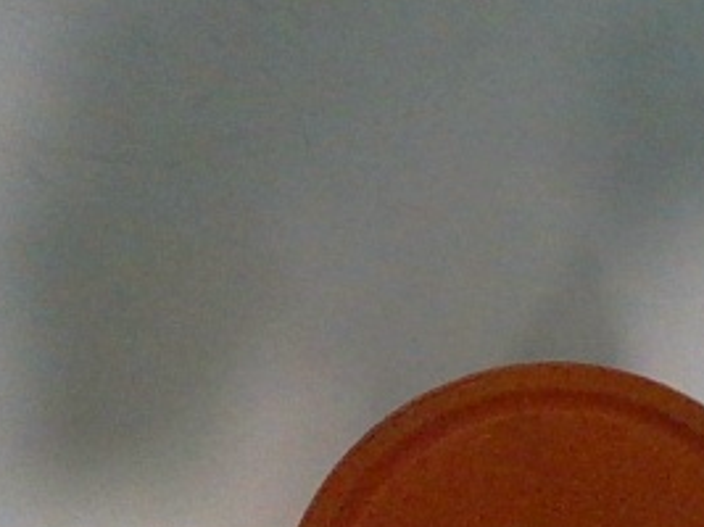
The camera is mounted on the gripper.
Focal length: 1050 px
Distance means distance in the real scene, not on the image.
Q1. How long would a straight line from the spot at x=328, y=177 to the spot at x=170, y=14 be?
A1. 1.7 inches.

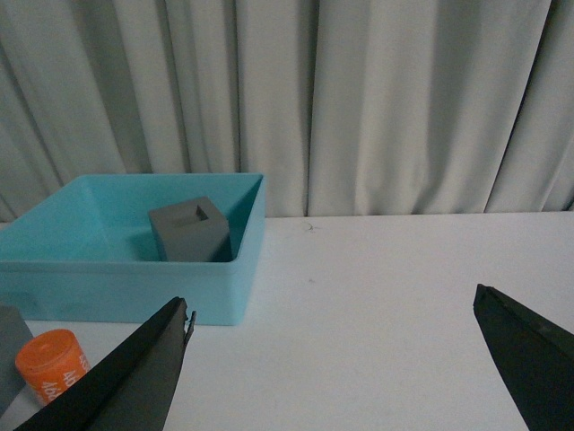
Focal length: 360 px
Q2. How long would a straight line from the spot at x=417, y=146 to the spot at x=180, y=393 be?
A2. 19.5 inches.

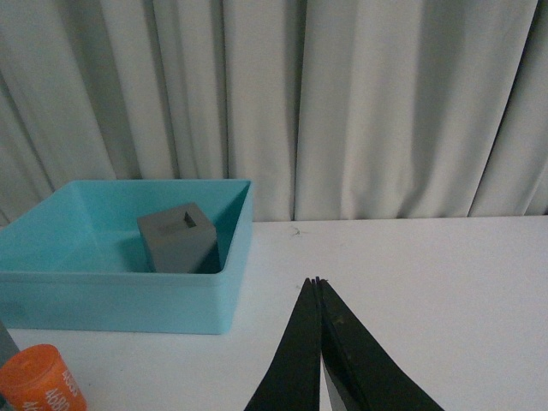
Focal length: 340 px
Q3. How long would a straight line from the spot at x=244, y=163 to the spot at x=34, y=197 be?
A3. 15.9 inches.

